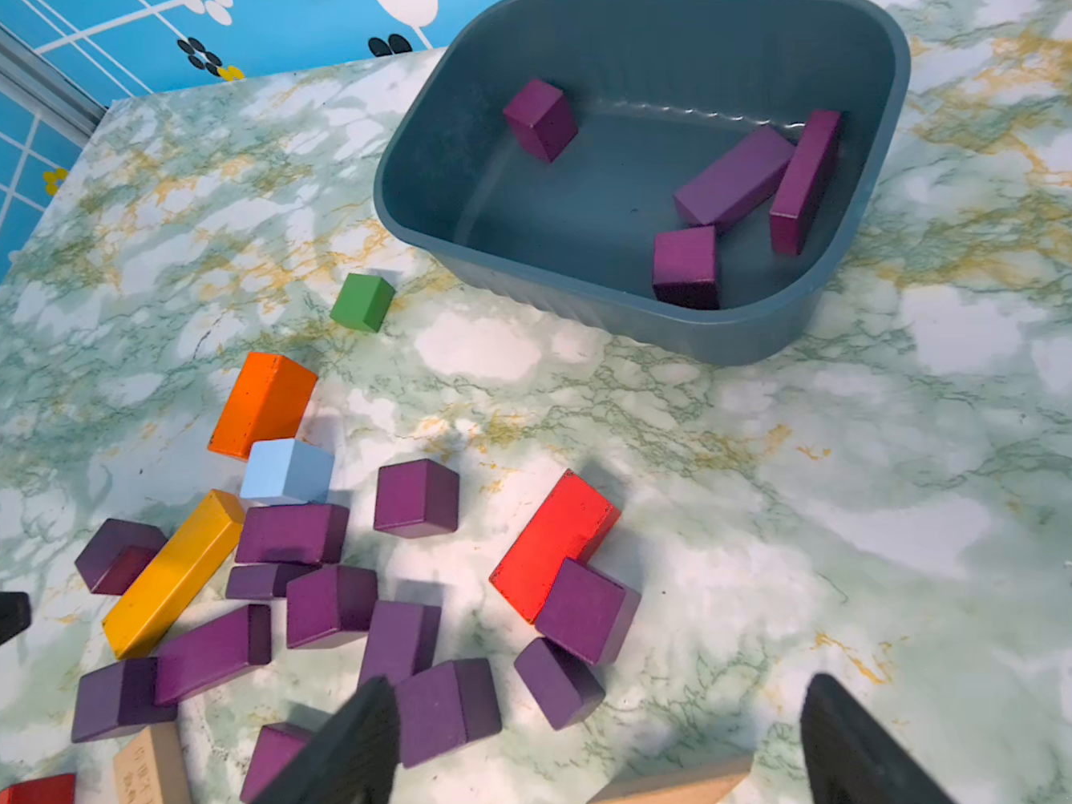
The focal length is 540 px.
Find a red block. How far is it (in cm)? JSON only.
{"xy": [573, 521], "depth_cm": 24.2}
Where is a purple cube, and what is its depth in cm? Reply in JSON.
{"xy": [451, 715], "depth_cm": 21.2}
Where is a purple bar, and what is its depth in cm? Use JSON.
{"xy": [808, 174], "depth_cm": 25.1}
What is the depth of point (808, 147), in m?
0.256
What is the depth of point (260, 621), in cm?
27.8
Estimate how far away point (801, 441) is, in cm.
24.0
